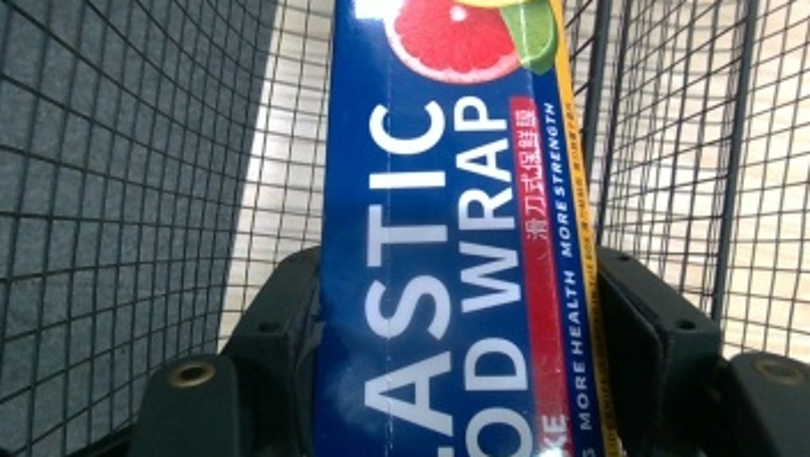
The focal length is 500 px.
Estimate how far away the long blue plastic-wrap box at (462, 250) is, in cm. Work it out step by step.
Physical size ≈ 4.8 cm
Endpoints: (322, 250), (595, 250)
Size in pixels = 595 − 322 = 273 px
Depth = focal length × physical size ÷ size in pixels = 500 × 4.8 ÷ 273 = 8.8 cm
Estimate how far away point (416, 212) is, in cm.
9.0
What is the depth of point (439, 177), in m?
0.091
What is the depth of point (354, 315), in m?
0.086
